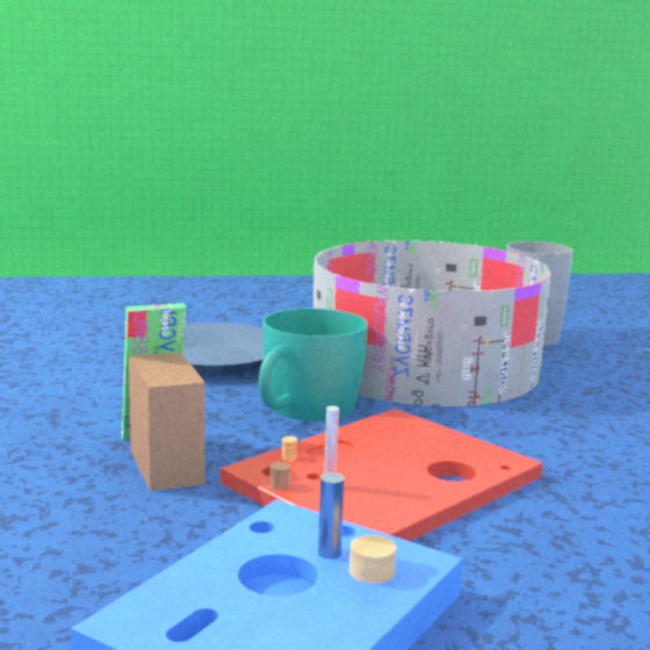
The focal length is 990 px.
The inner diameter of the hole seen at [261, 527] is 0.7 inches.
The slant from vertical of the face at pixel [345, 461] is 90 deg.
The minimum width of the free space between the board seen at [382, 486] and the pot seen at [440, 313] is 2.0 inches.
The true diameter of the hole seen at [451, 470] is 1.5 inches.
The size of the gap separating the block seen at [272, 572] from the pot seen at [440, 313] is 11.5 inches.
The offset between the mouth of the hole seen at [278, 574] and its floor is 0.5 inches.
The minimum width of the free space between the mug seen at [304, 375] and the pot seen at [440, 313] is 0.3 inches.
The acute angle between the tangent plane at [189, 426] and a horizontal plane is 90 deg.
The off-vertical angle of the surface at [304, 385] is 7 deg.
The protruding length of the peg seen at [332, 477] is 2.0 inches.
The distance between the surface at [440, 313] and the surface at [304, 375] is 5.7 inches.
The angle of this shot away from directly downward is 74 deg.
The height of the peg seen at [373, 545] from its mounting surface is 0.7 inches.
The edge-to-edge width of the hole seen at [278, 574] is 1.9 inches.
